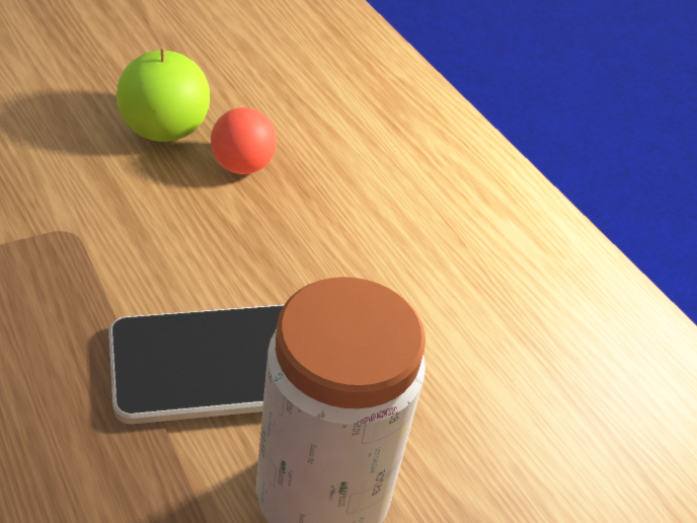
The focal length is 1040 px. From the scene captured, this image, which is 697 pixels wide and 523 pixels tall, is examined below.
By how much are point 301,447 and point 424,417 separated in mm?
136

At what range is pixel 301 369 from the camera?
0.415 metres

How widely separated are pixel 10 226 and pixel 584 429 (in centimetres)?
35.4

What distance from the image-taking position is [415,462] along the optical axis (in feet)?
1.780

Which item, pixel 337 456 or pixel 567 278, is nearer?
pixel 337 456

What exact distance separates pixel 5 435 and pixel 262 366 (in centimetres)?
13.6

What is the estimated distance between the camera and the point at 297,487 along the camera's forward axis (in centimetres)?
46.3

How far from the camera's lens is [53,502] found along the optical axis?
1.642ft

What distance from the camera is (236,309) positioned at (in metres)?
0.587

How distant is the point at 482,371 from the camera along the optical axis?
0.590 meters

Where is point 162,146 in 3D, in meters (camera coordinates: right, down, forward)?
(-0.124, -0.076, 0.692)

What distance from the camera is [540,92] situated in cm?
204.8

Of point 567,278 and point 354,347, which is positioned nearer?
point 354,347

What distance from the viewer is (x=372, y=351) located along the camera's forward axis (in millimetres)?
424

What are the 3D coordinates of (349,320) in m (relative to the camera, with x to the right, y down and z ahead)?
(0.000, 0.025, 0.434)

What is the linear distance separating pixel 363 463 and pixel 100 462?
0.149 metres

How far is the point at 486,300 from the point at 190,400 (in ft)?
0.632

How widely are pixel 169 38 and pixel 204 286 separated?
25.2 centimetres

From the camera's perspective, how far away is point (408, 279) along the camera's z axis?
0.633m

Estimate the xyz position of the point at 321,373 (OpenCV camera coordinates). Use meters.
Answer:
(-0.011, 0.044, 0.413)
